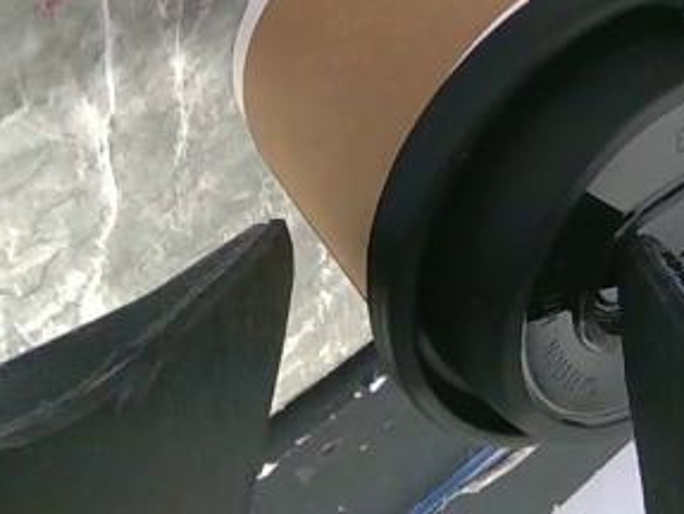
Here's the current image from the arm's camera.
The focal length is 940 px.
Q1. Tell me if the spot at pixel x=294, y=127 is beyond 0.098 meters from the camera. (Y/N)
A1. Y

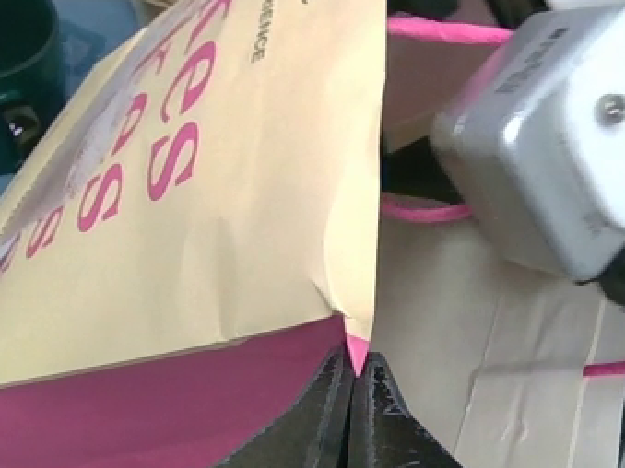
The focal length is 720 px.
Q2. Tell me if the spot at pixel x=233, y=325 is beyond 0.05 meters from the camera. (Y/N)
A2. Y

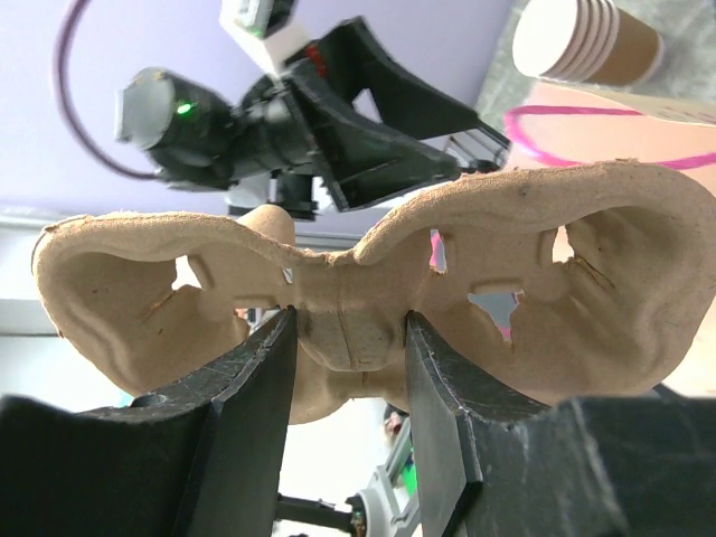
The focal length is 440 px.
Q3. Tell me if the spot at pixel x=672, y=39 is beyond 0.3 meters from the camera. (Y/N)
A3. Y

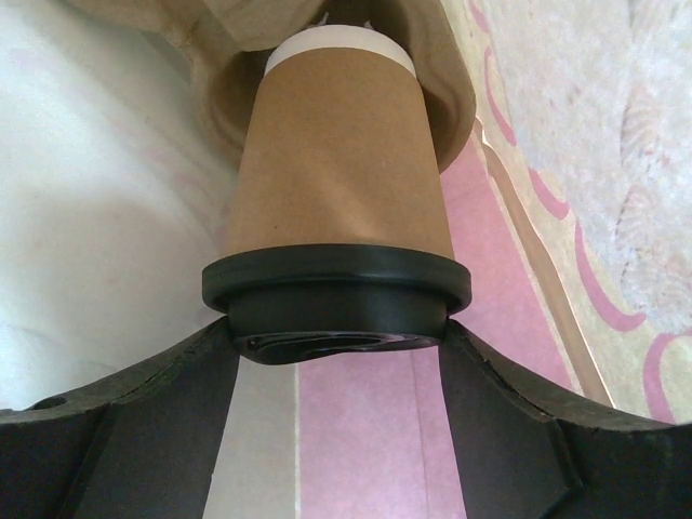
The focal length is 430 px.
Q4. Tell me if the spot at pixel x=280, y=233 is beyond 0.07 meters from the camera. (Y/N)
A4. Y

